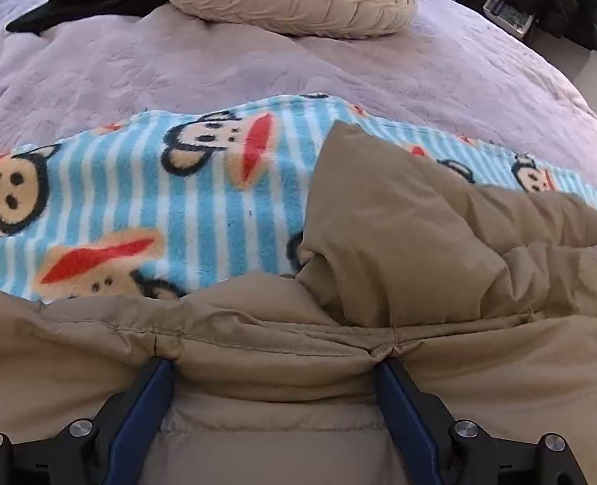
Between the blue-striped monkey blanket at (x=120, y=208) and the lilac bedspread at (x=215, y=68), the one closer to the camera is the blue-striped monkey blanket.
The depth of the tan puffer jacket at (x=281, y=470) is 0.09 m.
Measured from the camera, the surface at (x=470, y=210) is 0.15 m away.
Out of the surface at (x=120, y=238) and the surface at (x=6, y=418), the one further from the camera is the surface at (x=120, y=238).
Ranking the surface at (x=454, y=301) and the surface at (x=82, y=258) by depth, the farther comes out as the surface at (x=82, y=258).
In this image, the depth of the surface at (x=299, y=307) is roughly 0.12 m.
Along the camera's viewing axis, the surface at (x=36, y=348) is 0.09 m out.
